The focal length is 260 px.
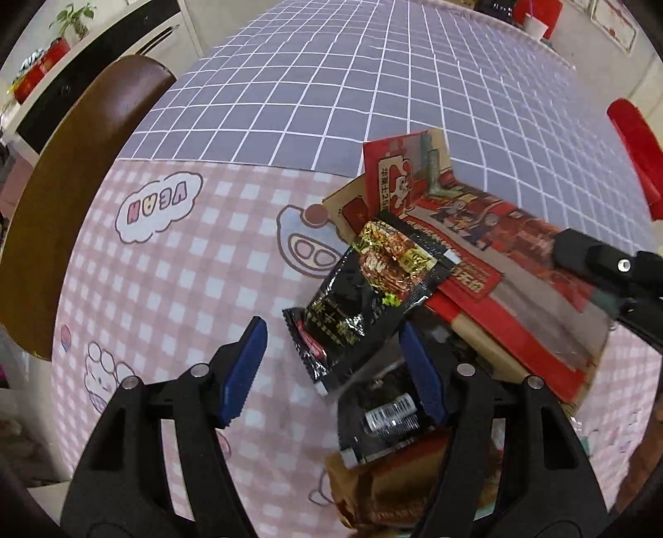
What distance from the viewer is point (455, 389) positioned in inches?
2.67

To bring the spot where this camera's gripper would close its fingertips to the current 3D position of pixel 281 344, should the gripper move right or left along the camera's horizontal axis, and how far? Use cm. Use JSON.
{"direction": "left", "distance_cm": 3.2}

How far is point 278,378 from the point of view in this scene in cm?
14.3

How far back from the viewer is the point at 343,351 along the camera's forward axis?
0.407 feet

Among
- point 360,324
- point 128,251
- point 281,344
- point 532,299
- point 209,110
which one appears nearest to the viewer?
point 532,299

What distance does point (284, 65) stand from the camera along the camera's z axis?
247mm

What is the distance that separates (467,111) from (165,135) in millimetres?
332

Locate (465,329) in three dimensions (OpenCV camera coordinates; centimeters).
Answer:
(5.7, 3.1, 9.6)

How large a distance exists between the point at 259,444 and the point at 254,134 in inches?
9.69

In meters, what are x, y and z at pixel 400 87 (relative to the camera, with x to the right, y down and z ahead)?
(0.073, -0.184, 0.227)

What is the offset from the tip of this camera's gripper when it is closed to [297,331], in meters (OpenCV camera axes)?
(-0.020, 0.008, 0.008)

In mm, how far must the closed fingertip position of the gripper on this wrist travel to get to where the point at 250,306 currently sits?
60

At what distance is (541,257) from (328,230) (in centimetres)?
13.3

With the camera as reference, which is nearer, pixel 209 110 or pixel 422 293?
pixel 422 293

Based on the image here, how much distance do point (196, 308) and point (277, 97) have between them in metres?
0.214

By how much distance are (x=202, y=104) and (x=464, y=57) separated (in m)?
0.383

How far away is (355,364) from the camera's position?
0.119 meters

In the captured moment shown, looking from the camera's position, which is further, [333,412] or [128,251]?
[128,251]

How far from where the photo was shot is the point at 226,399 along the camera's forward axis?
0.214ft

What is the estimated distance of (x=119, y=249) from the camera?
0.171 meters

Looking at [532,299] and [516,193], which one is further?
[516,193]

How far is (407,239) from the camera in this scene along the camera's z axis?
12.7 centimetres

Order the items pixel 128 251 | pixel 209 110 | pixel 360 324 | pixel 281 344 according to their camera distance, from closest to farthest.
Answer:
pixel 360 324 < pixel 281 344 < pixel 128 251 < pixel 209 110

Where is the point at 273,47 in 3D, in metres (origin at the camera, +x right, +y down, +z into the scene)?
(-0.086, -0.299, 0.268)

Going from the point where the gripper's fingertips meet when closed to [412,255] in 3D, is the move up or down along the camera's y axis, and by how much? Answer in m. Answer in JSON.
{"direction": "up", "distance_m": 0.035}

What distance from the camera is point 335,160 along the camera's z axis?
0.193 m

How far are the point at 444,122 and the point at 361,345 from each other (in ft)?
0.716
